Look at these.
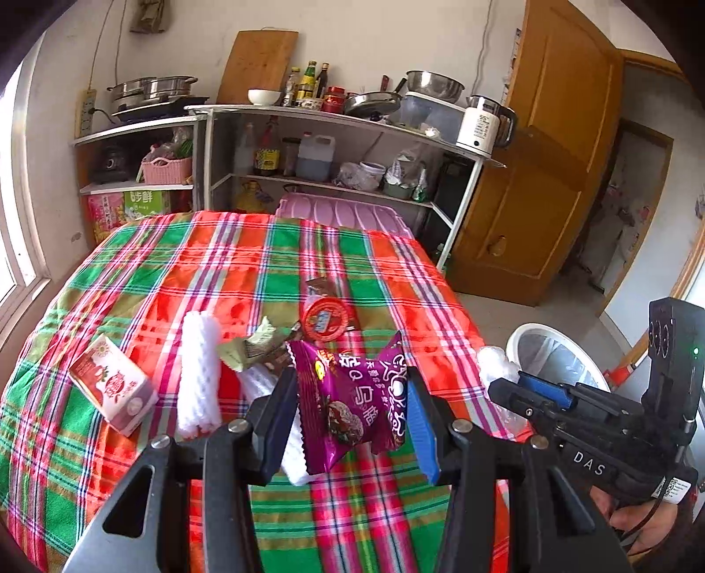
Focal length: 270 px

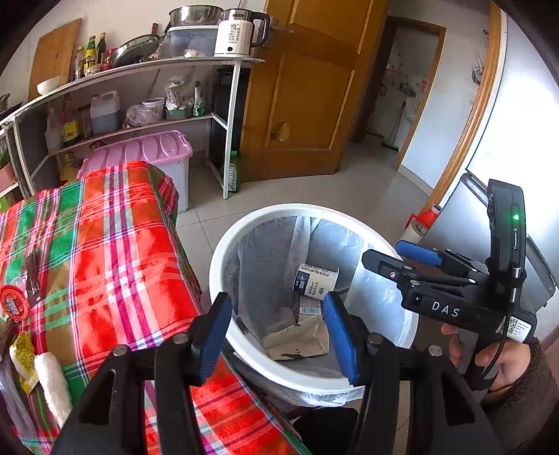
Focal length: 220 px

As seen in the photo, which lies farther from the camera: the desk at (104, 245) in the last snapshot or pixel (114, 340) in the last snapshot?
That would be the desk at (104, 245) in the last snapshot.

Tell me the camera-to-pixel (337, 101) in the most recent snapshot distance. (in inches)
I'd say 43.2 inches.

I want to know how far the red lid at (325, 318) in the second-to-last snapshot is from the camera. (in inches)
Somewhere near 10.1 inches.

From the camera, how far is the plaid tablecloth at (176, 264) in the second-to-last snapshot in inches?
12.3 inches from the camera.

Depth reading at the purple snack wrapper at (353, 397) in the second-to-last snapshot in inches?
It's about 4.3 inches away.

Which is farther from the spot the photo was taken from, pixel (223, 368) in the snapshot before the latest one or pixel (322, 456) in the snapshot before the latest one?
pixel (223, 368) in the snapshot before the latest one

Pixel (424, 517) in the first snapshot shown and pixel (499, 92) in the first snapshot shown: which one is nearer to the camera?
I'd say pixel (424, 517) in the first snapshot shown.

